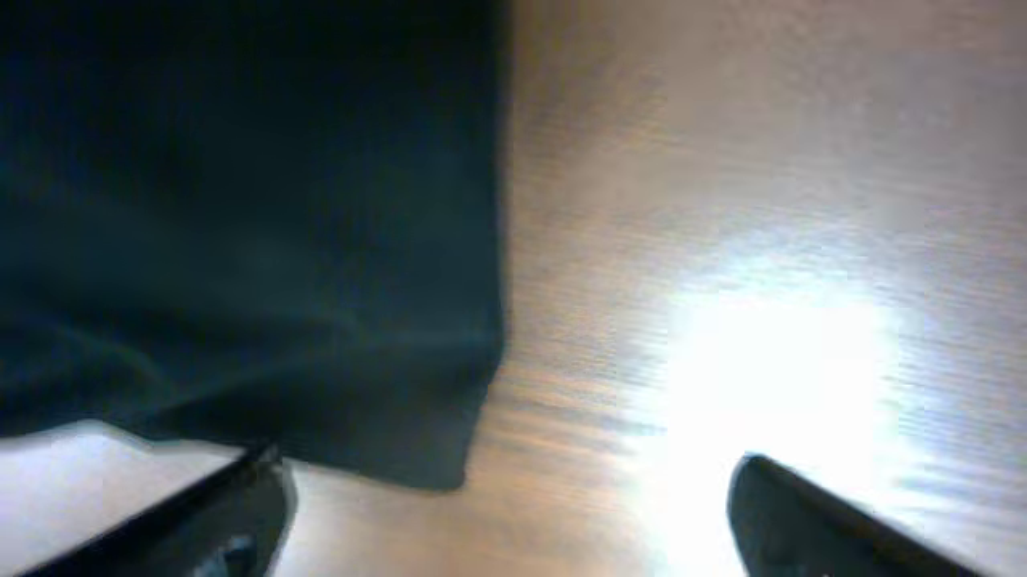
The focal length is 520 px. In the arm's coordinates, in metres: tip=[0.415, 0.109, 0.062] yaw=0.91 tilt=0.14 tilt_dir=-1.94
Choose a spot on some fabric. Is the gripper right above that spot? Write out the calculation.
Fabric: pixel (251, 199)
Going straight down, the gripper lands at: (539, 300)
Offset right in the picture ≈ -0.080 m
Offset up in the picture ≈ 0.031 m
Picture right, in the arm's axes = (cos(yaw), sin(yaw)) = (cos(0.91), sin(0.91)) = (0.614, 0.790)
Picture up, in the arm's axes = (-sin(yaw), cos(yaw)) = (-0.790, 0.614)
Move = offset right × picture right + offset up × picture up = -0.080 × (0.614, 0.790) + 0.031 × (-0.790, 0.614) = (-0.074, -0.044) m
Target = tip + move = (0.415, 0.109) + (-0.074, -0.044) = (0.341, 0.065) m
Distance to move = √((-0.074)² + (-0.044)²) = 0.086 m
Lined up (within 0.02 m)? 0.086 ≥ 0.02, so no
